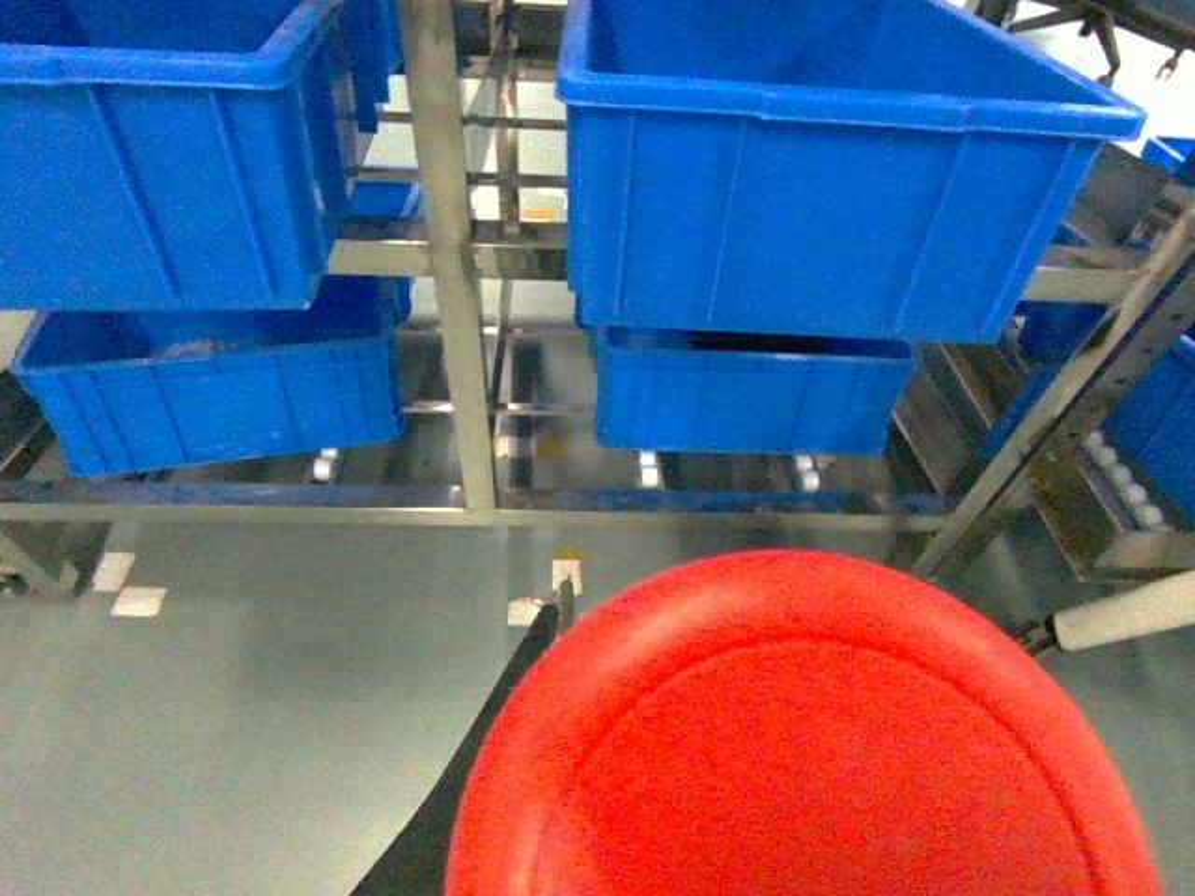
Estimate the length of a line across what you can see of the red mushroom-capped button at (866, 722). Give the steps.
Physical size: about 7.2 cm
Edges: (495, 722), (1087, 722)
Size in the image = 1087 - 495 = 592 px
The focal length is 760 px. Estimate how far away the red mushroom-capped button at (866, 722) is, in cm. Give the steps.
Distance = focal length * physical size / size in the image = 760 * 7.2 / 592 = 9.2 cm
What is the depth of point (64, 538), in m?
1.230
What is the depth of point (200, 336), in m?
1.185
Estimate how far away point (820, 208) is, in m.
0.489
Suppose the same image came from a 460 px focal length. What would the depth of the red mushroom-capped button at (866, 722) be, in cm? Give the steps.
Distance = focal length * physical size / size in the image = 460 * 7.2 / 592 = 5.6 cm
